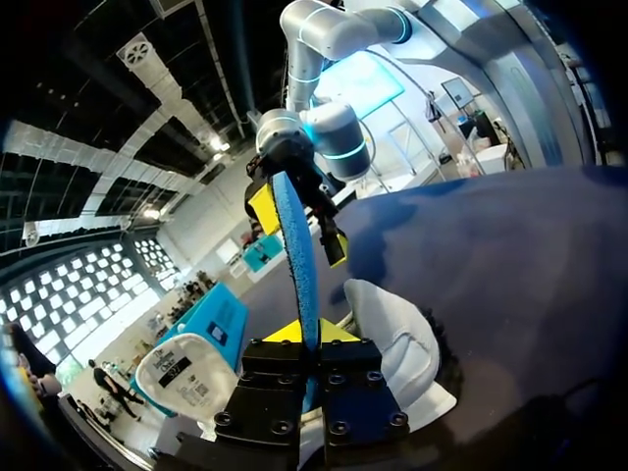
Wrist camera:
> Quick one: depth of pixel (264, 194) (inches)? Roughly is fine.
7 in
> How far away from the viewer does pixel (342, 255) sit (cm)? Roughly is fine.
23 cm
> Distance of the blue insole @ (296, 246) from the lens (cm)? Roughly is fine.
8 cm
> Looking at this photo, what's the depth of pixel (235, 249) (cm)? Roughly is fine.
667 cm
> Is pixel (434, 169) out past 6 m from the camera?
no
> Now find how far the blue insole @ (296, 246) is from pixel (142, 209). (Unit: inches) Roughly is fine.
356 in
